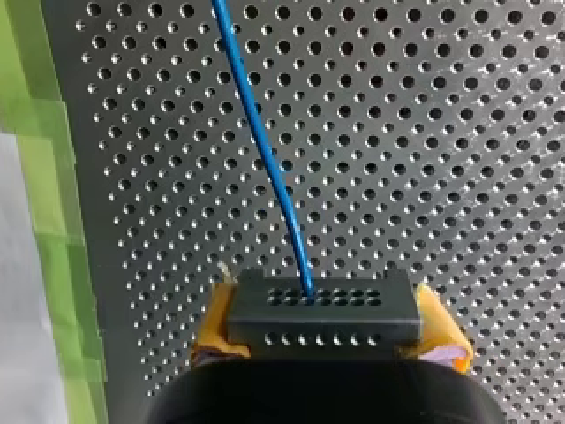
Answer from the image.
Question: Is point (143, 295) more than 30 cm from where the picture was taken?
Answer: Yes

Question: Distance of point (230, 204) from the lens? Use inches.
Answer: 15.7

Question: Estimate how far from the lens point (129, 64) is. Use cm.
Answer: 36.0

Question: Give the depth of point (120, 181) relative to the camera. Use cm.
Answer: 40.1

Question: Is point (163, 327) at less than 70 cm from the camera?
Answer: Yes

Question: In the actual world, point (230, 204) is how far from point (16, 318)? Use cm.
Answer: 23.2

